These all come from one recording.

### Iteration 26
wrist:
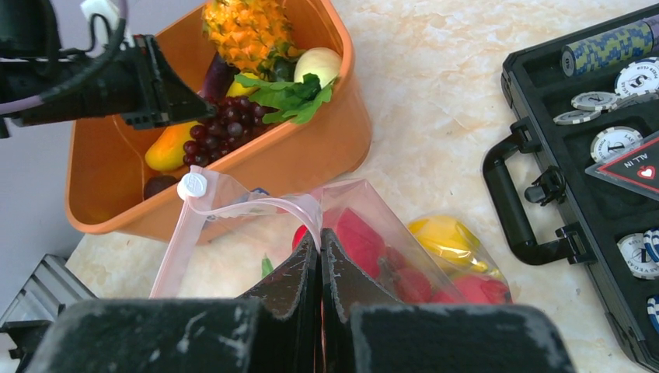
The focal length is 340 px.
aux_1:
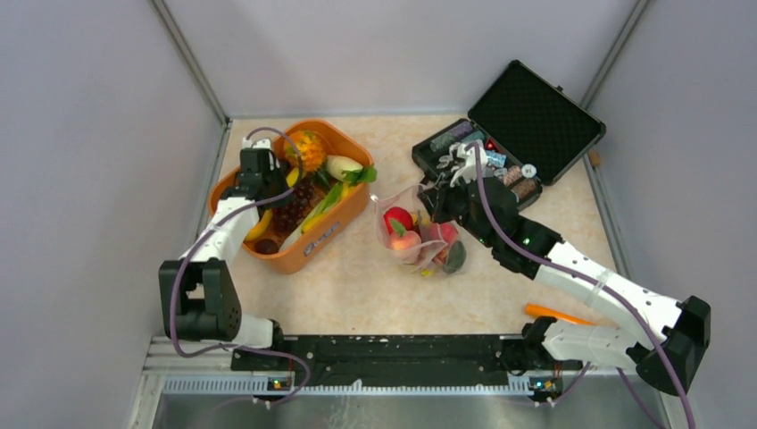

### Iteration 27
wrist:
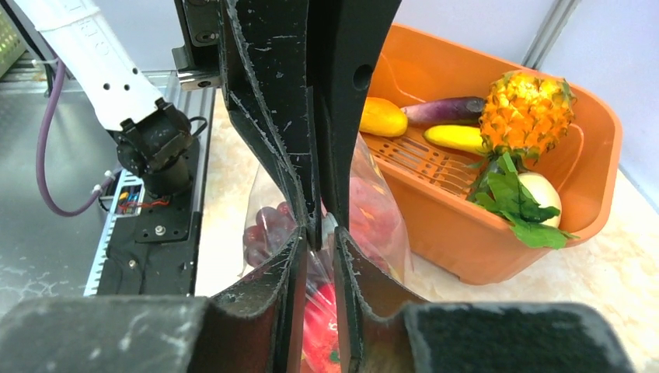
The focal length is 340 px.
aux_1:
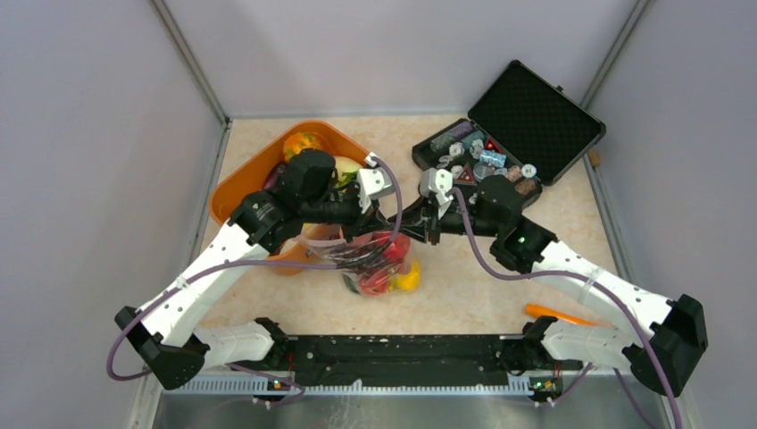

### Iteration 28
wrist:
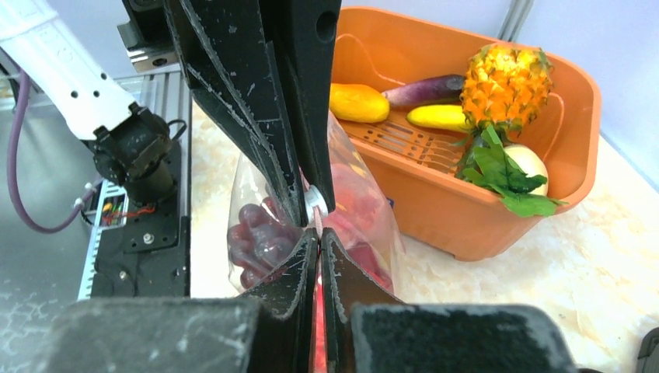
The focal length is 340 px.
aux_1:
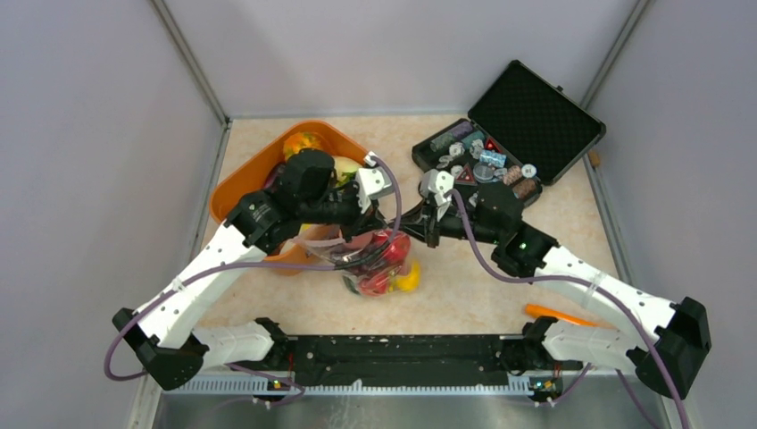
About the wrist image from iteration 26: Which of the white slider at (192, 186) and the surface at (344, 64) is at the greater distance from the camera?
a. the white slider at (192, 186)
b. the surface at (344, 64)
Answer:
b
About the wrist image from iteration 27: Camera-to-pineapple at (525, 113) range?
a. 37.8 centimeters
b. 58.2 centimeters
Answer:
a
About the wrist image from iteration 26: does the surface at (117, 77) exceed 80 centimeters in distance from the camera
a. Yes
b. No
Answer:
b
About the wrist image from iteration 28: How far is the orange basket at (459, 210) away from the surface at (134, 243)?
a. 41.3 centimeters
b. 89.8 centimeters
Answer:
a
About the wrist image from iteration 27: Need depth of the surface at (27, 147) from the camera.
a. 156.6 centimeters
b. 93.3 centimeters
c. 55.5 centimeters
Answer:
c
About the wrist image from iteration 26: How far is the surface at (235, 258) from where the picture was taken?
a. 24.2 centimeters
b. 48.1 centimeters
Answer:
b
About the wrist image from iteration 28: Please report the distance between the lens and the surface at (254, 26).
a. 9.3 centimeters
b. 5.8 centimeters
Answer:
a
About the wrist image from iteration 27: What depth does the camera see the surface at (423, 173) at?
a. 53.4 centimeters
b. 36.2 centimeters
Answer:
a
